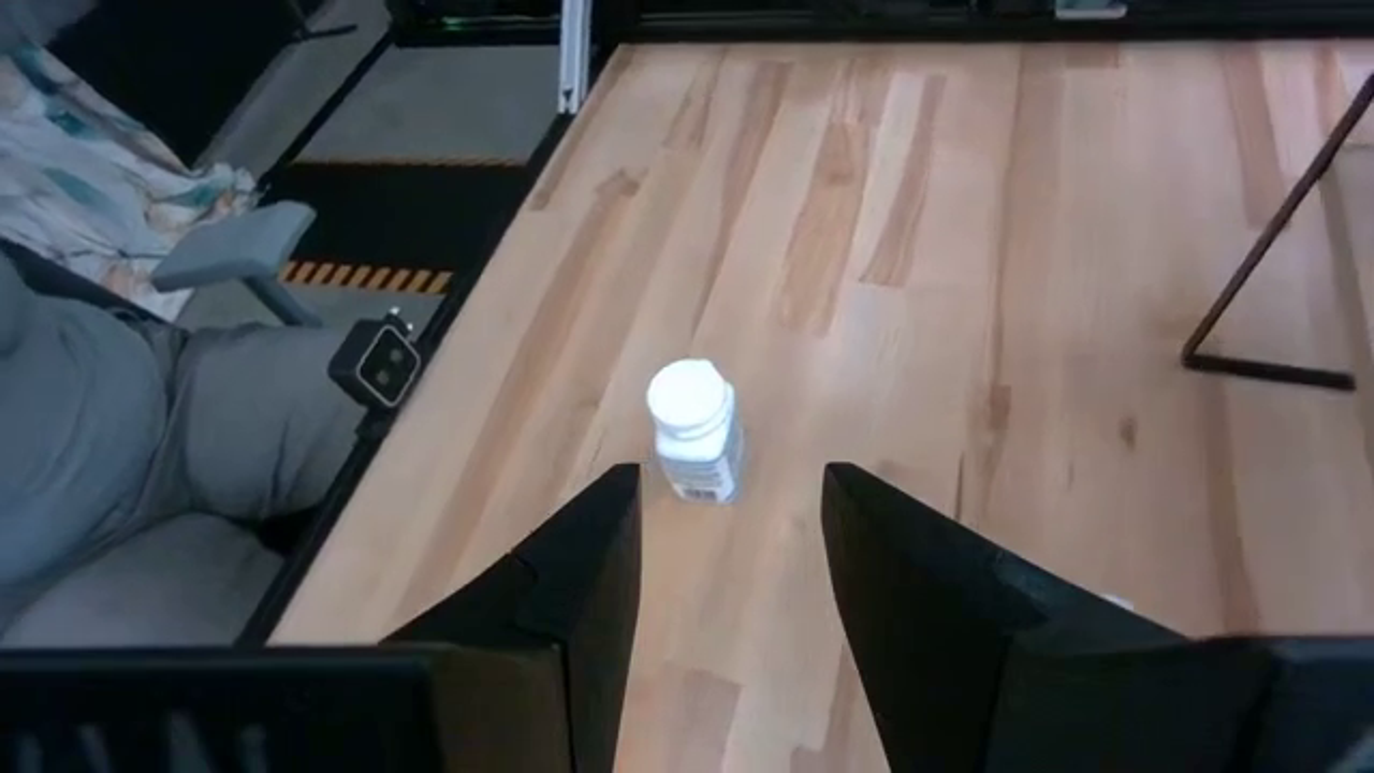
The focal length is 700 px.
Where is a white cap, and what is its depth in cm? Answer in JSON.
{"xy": [690, 389], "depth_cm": 34.9}
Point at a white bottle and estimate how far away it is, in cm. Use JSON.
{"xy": [698, 439], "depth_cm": 35.0}
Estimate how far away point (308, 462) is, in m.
0.749
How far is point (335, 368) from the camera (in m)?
0.452
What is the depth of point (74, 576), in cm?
64.0
